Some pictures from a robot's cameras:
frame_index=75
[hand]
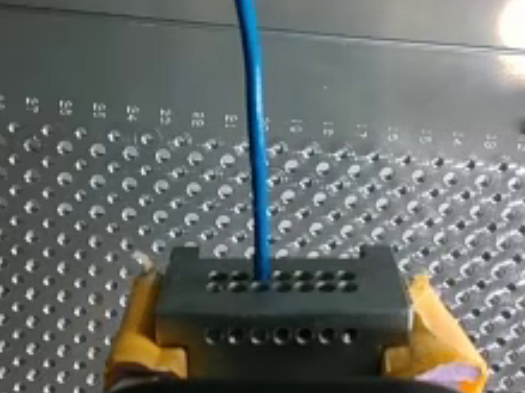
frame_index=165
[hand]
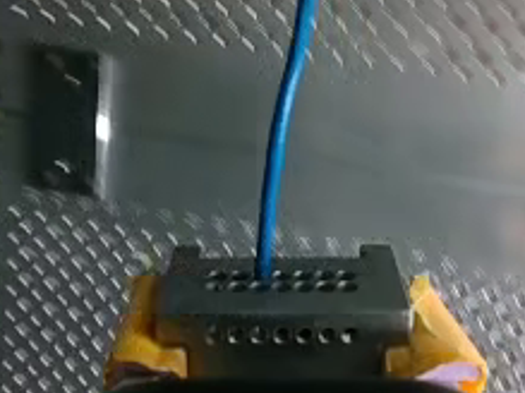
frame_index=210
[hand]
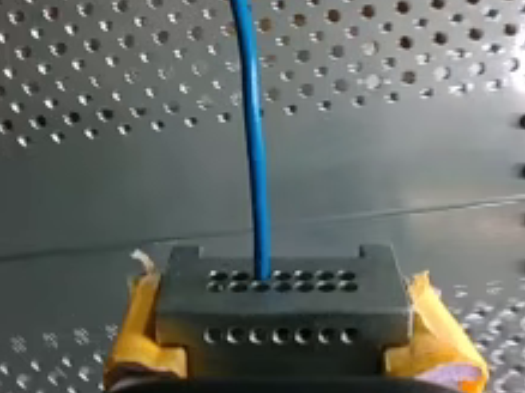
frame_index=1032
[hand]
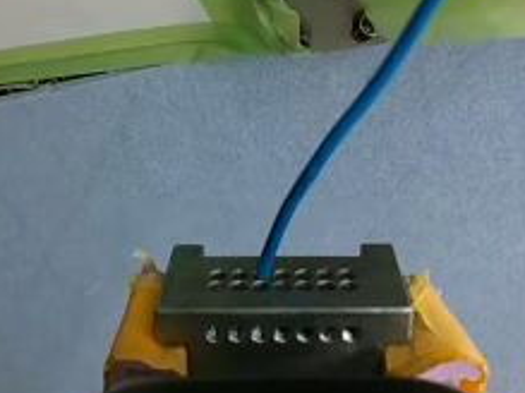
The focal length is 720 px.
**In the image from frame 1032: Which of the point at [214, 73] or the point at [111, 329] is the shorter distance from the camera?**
The point at [214, 73]

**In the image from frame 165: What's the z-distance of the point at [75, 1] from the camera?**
0.492 meters

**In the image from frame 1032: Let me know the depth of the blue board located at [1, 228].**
0.489 meters

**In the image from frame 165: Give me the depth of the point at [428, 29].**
0.460 meters

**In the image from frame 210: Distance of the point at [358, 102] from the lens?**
0.429 meters

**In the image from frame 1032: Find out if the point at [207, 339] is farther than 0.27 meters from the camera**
No

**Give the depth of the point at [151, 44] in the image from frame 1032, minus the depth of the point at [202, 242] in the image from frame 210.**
-0.059 meters

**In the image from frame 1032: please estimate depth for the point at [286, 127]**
0.418 meters

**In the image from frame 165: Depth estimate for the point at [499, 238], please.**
0.480 meters

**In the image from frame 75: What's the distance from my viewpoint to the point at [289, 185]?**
0.452 meters

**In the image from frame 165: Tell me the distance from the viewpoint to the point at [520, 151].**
0.467 meters

